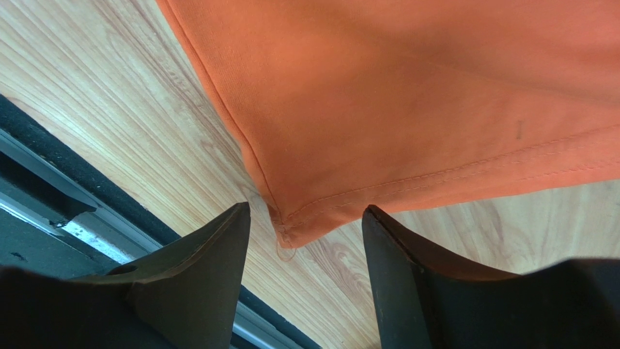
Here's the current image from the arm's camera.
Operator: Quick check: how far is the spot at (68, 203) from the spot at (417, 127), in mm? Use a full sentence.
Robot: The segment joining the spot at (68, 203) and the spot at (417, 127) has a length of 180 millimetres.
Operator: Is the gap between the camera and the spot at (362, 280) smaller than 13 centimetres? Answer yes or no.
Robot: No
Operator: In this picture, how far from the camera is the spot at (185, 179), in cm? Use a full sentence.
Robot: Measured from the camera, the spot at (185, 179) is 14.9 centimetres away.
